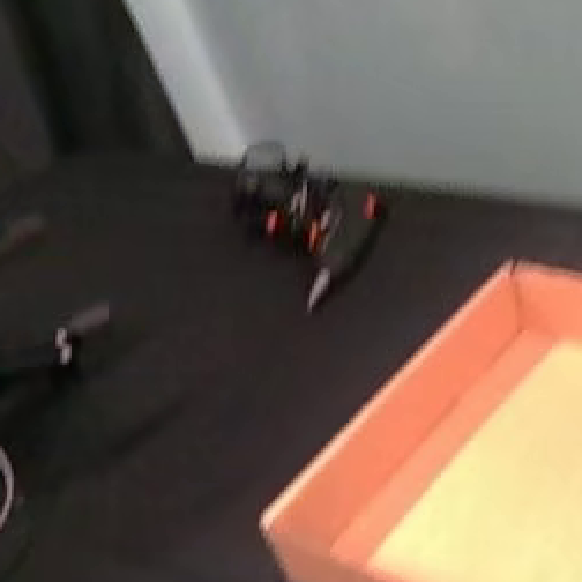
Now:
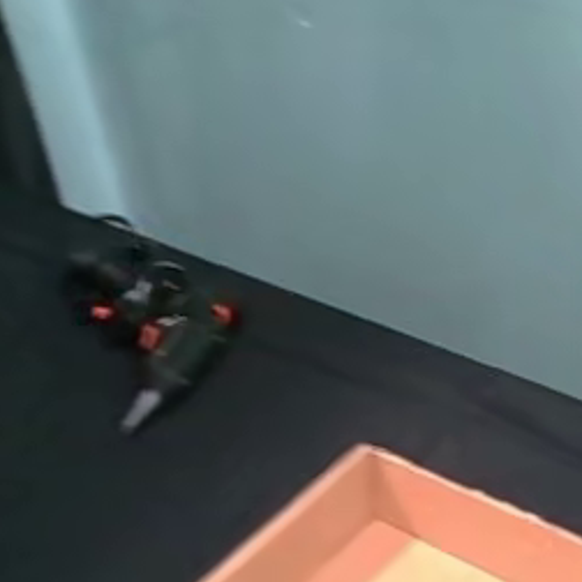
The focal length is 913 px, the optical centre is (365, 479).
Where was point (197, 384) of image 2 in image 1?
[359, 263]
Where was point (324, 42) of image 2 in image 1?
out of view
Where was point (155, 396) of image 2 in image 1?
[328, 273]
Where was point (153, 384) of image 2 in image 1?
[325, 265]
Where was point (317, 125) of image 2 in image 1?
[421, 53]
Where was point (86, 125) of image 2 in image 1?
[215, 102]
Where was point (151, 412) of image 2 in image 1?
[326, 291]
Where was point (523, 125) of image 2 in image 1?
out of view
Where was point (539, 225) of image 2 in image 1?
out of view
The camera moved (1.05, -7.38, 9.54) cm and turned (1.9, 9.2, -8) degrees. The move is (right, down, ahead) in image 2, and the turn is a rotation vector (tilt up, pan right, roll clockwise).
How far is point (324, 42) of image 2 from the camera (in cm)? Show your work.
Match in image 1: out of view, so can't triangulate
Depth ~ 78.8 cm
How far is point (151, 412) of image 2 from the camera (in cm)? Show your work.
Match in image 1: (326, 291)
Lens distortion: small
With the camera's turn undone = (326, 291) rotated by (-1.9, -9.2, 8) degrees = (203, 305)
Parallax in y = 305 - 412 = -107 px
Pixels from centre = 305 - 479 = -174 px
Depth = (focal length * move down - pixels from centre * move ahead) / parallax = (913 * (-7.38) - (-174) * 9.54) / (-107) = (-6737.94 - (-1659.96)) / (-107) = -5077.98 / (-107) = 47.5 cm
